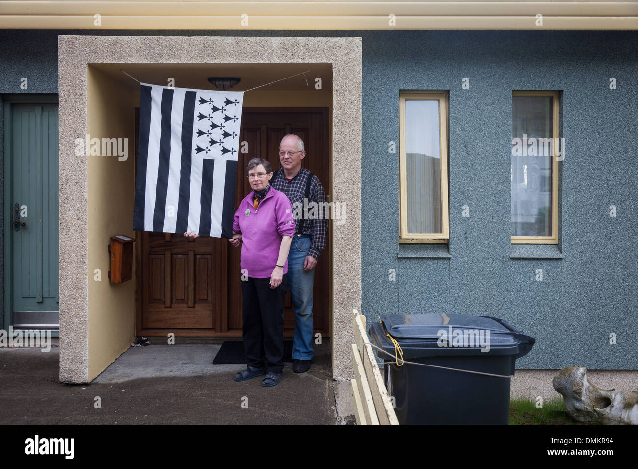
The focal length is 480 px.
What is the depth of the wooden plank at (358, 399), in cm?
337.7
